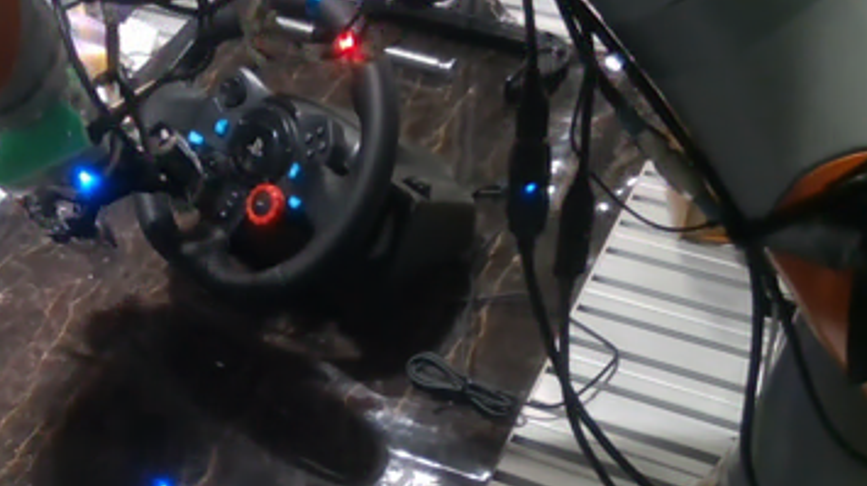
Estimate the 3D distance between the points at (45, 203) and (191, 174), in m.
0.125
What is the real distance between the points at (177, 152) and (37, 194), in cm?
12.4
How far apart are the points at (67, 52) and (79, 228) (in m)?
0.217
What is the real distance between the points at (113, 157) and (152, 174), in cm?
8.1
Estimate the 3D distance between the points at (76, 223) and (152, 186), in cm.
8.5
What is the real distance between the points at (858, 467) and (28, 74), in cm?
57.0
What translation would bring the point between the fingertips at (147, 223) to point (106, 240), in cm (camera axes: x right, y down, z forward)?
-3.7, 1.6, -0.6
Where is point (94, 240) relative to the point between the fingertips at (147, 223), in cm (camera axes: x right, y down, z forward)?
-4.4, 1.9, -2.3
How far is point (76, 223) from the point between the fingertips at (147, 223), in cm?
6.9
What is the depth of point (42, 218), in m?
0.943
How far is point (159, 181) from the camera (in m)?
0.951
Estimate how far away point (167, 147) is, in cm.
91.3
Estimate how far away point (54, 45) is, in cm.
75.7
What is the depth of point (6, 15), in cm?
69.1
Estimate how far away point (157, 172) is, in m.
0.955
